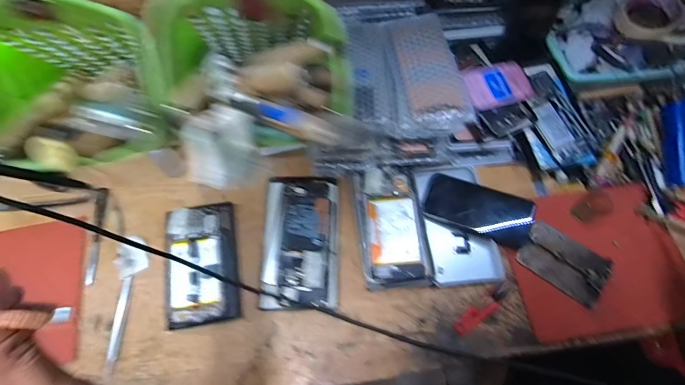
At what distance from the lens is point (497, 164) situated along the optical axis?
568mm

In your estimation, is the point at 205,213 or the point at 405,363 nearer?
the point at 405,363

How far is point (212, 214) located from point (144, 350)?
0.644 ft

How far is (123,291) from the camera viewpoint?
499mm

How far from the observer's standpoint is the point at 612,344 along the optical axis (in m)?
0.462

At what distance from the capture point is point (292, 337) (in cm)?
47.7

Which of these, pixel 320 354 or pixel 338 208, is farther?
pixel 338 208

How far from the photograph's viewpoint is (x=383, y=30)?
0.501m

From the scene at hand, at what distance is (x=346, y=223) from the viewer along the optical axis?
0.539 metres

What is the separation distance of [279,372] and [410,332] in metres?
0.180

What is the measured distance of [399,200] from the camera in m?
0.503

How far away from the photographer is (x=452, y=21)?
555 millimetres

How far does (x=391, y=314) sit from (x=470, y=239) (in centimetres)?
16.2

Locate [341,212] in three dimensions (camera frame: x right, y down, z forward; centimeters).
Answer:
(-0.1, 3.0, 54.7)

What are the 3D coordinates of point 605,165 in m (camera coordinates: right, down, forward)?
(0.404, -0.041, 0.546)

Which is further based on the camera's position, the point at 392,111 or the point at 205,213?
the point at 205,213

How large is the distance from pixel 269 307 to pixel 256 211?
0.482 feet

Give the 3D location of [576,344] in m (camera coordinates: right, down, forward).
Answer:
(0.308, 0.200, 0.468)

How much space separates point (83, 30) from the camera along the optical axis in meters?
0.209

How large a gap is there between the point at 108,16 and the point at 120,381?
44.9 centimetres

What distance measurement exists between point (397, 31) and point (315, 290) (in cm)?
38.0
